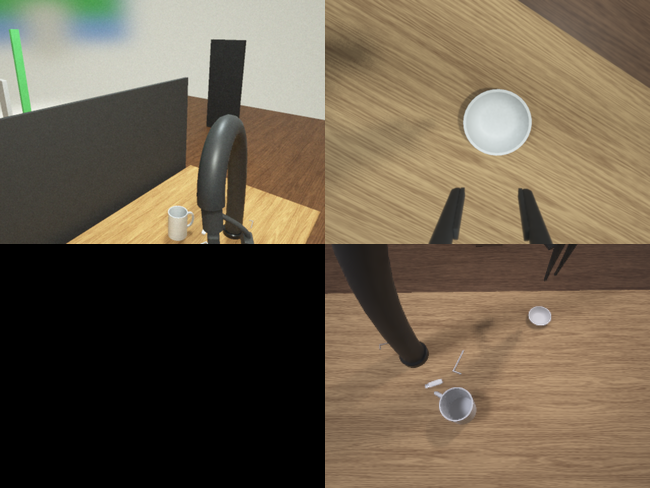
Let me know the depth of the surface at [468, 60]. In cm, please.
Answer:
Around 29.2 centimetres
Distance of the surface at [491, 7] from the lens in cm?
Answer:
Around 27.8 centimetres
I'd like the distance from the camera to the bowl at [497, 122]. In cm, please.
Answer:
Around 30.6 centimetres
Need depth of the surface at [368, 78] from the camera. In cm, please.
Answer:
Around 29.6 centimetres
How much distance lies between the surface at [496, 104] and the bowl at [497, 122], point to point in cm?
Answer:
Around 2.2 centimetres
